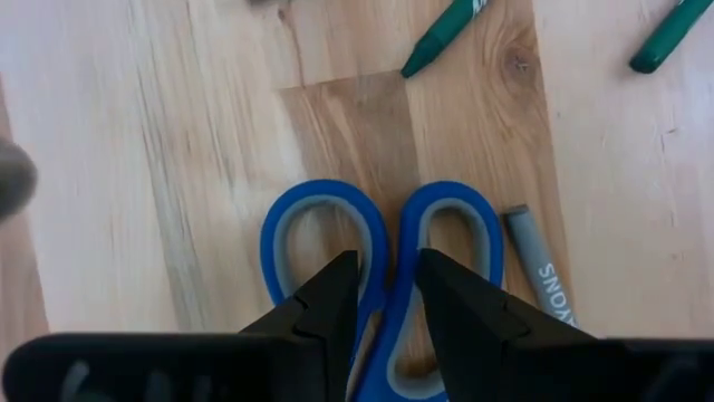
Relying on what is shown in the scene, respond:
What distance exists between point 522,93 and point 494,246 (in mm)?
48

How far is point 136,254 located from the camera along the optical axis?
0.115m

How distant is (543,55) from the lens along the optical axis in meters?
0.110

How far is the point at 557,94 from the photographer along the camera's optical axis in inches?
4.34

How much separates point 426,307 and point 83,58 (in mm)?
129

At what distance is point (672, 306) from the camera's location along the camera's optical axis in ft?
0.373

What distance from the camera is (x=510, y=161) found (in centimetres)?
11.2

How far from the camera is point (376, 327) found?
11.2cm

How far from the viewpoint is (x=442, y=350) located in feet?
0.286

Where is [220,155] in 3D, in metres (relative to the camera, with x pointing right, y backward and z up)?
(-0.044, -0.113, 0.015)

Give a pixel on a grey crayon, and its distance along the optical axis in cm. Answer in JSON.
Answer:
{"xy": [536, 280], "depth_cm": 11.1}

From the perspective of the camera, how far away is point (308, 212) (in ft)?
0.372

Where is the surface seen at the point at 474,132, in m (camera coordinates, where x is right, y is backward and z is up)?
(0.036, -0.111, 0.022)

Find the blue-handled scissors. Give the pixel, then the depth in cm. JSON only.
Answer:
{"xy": [379, 236], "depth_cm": 10.7}

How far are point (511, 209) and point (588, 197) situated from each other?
2.5 cm

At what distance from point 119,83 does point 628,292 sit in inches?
6.83
